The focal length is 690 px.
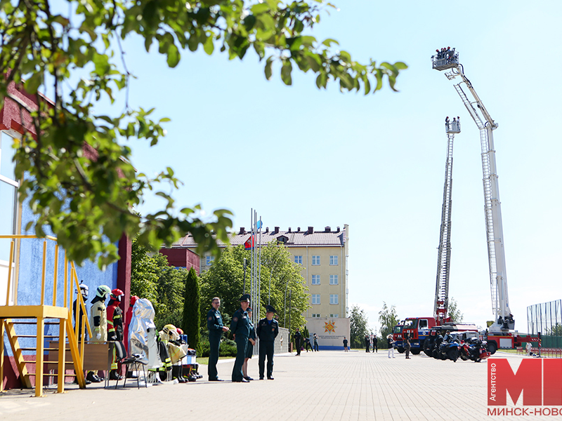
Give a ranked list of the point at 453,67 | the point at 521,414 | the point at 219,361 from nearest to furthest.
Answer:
1. the point at 521,414
2. the point at 219,361
3. the point at 453,67

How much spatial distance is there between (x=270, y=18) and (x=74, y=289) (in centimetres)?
1203

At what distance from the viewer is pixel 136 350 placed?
537 inches

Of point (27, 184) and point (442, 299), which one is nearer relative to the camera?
point (27, 184)

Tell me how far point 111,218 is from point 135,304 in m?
10.6

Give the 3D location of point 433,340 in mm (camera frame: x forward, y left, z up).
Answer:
(40978, -9100, -7762)

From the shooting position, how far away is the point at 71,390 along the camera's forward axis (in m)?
12.3

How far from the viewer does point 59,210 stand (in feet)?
12.9

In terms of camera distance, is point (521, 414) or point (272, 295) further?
point (272, 295)

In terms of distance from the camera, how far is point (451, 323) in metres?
48.2

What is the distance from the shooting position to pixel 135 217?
3.82 meters

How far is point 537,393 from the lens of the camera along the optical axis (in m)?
12.1

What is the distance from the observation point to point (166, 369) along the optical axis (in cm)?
1475

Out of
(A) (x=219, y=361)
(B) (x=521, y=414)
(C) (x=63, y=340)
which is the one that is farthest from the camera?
(A) (x=219, y=361)

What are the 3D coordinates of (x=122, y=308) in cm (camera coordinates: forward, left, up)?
(1734, 399, -247)

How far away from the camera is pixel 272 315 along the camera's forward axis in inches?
658

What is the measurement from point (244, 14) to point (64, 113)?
1.19 metres

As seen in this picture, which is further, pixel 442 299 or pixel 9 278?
pixel 442 299

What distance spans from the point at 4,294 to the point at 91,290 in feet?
10.3

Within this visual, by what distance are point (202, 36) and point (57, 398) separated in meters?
8.43

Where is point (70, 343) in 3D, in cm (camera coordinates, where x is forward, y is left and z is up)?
(1214, 372, -235)

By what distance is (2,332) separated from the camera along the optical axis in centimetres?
1207

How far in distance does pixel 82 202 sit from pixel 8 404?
7170mm
